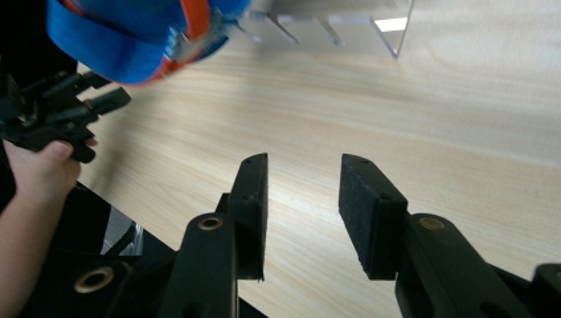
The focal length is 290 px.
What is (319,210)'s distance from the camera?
0.244 m

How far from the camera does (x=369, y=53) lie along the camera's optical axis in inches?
8.55

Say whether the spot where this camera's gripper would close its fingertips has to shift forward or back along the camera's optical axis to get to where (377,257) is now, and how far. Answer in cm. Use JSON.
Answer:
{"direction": "back", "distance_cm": 3.6}

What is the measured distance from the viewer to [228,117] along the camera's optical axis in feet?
1.012

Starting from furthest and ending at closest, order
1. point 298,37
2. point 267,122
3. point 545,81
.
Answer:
1. point 267,122
2. point 298,37
3. point 545,81

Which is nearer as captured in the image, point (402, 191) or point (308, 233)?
point (402, 191)

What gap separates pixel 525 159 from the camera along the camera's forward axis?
0.170 m

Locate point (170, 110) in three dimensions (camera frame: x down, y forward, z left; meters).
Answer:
(-0.061, 0.365, 0.140)

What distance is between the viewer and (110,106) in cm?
32.5

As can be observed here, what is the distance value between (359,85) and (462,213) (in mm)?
118

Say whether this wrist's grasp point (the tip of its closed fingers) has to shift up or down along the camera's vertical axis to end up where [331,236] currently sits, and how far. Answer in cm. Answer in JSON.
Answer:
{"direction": "down", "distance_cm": 5.7}

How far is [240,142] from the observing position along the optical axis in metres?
0.297

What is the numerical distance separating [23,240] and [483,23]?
0.540 m

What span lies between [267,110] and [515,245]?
0.211 m

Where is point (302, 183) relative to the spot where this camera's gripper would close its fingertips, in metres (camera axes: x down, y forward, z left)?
(0.015, 0.142, -0.011)

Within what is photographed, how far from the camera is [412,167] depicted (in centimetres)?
20.5

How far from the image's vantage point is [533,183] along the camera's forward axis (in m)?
0.168

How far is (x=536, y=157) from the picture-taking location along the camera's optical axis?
0.168 meters

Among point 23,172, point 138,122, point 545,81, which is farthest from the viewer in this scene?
point 138,122

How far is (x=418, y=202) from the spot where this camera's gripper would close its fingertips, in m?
0.128

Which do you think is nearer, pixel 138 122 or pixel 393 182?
pixel 393 182

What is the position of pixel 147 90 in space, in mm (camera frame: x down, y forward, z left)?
(-94, 397, 183)

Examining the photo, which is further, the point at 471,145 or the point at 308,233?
the point at 308,233

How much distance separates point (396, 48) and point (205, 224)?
20.1 centimetres

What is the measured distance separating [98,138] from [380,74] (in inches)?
17.76

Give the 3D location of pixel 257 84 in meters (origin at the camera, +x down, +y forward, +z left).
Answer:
(-0.075, 0.288, 0.023)

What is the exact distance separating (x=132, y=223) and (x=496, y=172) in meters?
1.532
